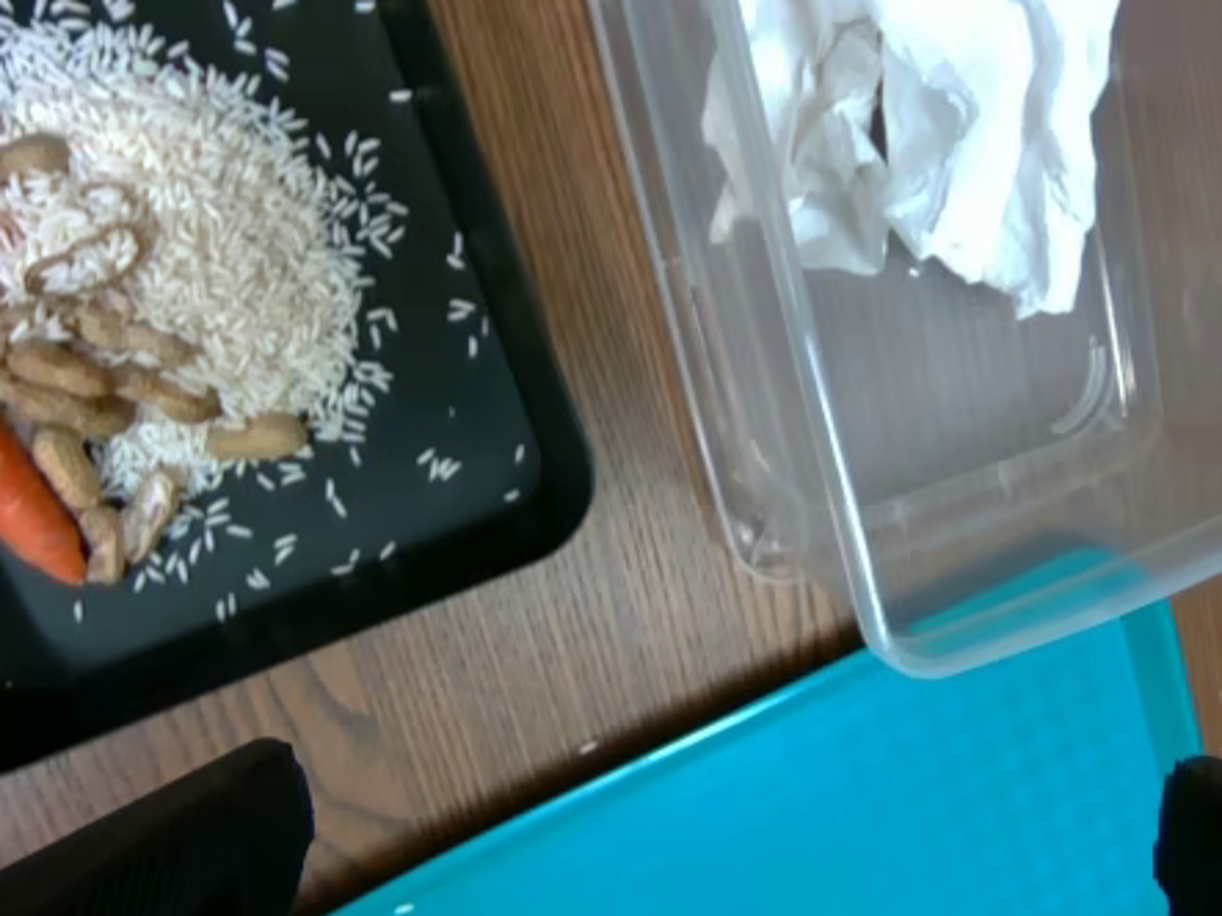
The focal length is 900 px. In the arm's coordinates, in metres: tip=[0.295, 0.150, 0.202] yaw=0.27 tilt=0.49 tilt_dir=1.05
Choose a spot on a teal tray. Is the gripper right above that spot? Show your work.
Teal tray: at (903, 820)
Where the gripper would land: (507, 503)
Gap right in the picture ≈ 0.150 m
Gap up in the picture ≈ -0.134 m
Picture right, in the arm's axes = (cos(yaw), sin(yaw)) = (cos(0.27), sin(0.27)) = (0.964, 0.267)
Picture up, in the arm's axes = (-sin(yaw), cos(yaw)) = (-0.267, 0.964)
Move = gap right · picture right + gap up · picture up = 0.150 · (0.964, 0.267) + (-0.134) · (-0.267, 0.964) = (0.180, -0.089) m
Target = tip + move = (0.295, 0.150) + (0.180, -0.089) = (0.475, 0.061) m
Length of the move = √(0.180² + (-0.089)²) = 0.201 m
Lined up (within 0.02 m)? 0.201 ≥ 0.02, so no
